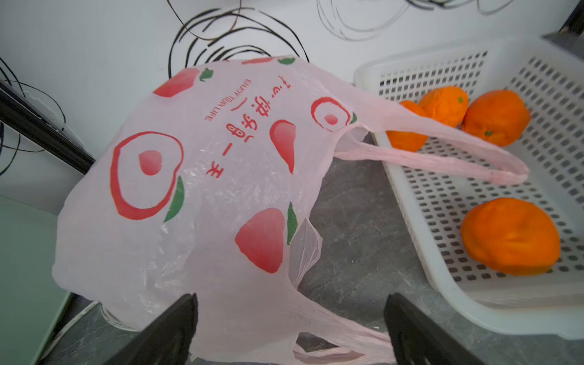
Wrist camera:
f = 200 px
<question>To get the orange @ (508, 231) more centred, should the arm rotate the camera a bit right?</question>
<answer>yes</answer>
<question>Which direction, left or right, do you sweep the orange @ (508, 231) to get it closer to the gripper, as the camera sees it?</question>
<answer>left</answer>
<question>If the pink plastic bag @ (185, 213) were nudged toward the picture's centre line, which way would it travel, left or right?</question>
<answer>right</answer>
